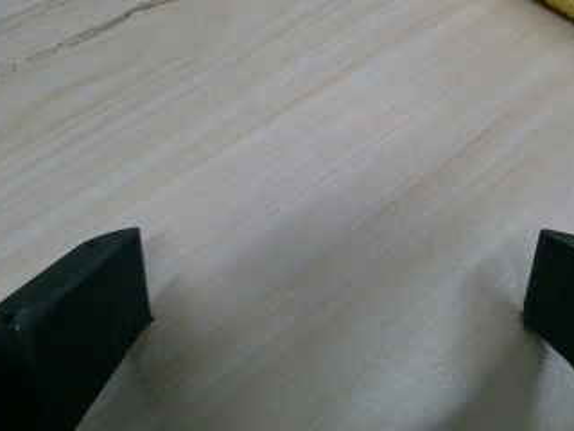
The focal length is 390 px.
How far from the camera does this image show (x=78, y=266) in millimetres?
67

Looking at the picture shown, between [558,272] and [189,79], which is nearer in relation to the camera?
[558,272]

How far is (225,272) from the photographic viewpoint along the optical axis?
10.3 centimetres

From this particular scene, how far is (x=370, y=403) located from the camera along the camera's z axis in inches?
3.46

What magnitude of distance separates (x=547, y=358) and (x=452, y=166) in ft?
0.185

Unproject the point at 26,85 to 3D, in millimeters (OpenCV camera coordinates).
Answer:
(-89, -45, 136)

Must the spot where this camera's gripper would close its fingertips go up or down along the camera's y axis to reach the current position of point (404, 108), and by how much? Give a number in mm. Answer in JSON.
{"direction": "up", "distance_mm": 42}

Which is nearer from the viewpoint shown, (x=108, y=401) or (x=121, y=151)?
(x=108, y=401)

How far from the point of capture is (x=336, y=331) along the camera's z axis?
9.5 centimetres

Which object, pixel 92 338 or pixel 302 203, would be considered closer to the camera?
pixel 92 338

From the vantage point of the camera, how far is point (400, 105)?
127 millimetres

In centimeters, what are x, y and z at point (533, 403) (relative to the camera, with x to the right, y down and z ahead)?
(5.6, 4.3, 8.6)

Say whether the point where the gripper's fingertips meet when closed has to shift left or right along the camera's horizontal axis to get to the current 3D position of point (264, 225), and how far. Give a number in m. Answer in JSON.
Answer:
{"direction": "left", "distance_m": 0.020}

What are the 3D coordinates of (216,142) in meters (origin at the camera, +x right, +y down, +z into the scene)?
(-0.022, -0.023, 0.122)

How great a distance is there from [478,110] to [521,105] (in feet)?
0.049

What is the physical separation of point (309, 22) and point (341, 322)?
111mm

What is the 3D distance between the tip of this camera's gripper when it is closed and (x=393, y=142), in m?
0.036

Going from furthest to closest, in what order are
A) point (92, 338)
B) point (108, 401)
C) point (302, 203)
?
point (302, 203), point (108, 401), point (92, 338)

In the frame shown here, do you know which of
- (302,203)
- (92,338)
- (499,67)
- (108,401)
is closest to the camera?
(92,338)

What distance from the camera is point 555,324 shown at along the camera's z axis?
0.076 metres

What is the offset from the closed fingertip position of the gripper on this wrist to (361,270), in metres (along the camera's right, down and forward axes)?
(0.006, 0.007, -0.011)

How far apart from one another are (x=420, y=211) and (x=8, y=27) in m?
0.164

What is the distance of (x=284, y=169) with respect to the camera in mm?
117

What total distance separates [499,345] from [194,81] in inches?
4.76

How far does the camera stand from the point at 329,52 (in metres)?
0.138

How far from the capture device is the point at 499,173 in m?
0.113

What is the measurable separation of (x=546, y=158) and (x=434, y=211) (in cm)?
4.1
